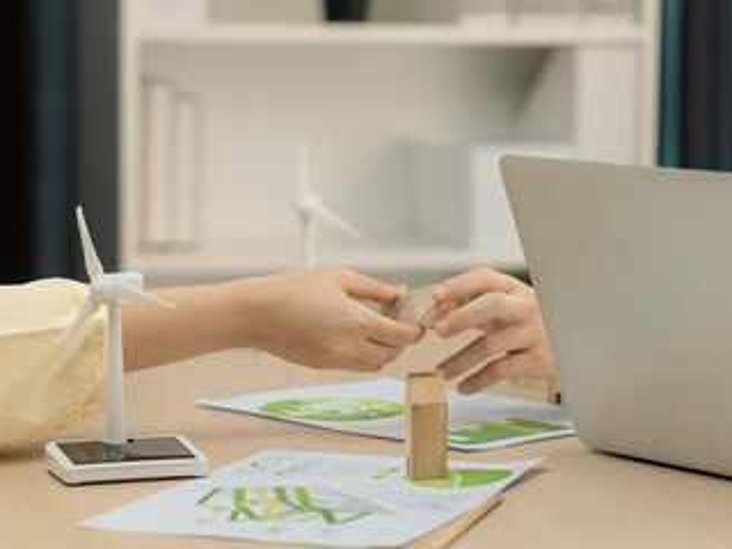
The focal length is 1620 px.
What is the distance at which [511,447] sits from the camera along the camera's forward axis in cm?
115

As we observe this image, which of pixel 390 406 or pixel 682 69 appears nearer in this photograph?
pixel 390 406

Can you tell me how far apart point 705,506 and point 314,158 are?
6.10ft

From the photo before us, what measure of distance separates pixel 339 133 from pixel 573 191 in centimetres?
176

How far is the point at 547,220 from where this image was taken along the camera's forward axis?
107 cm

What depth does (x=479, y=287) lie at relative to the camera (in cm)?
127

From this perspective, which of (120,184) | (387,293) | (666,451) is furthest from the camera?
(120,184)

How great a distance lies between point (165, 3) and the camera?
2489 mm

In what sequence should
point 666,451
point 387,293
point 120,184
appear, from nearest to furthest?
point 666,451 → point 387,293 → point 120,184

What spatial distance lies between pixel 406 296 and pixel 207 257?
1255 mm

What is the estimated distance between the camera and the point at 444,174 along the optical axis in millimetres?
2673

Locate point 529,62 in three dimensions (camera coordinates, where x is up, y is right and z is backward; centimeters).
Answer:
(37, 29, -284)

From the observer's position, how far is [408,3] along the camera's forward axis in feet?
8.97

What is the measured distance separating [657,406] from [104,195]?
162cm

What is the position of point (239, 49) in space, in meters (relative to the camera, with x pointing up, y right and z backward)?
(0.38, -0.21, -2.72)

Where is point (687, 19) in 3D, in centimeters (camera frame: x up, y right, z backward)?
(44, 55, -275)

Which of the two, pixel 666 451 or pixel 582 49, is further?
pixel 582 49

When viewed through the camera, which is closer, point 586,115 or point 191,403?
point 191,403

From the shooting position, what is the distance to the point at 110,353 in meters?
1.08

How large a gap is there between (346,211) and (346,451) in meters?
1.67

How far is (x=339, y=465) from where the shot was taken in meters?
1.07

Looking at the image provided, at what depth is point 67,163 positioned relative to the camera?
2.54 metres

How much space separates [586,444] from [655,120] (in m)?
1.62
